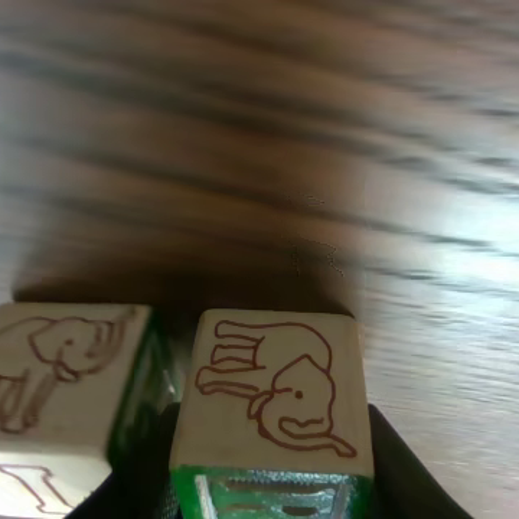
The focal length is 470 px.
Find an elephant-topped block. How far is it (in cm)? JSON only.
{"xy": [270, 456], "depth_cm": 6.4}
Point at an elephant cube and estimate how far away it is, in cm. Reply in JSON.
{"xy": [59, 391], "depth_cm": 7.4}
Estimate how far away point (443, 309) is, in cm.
8.6
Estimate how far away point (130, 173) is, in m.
0.072
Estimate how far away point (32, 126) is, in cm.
6.7
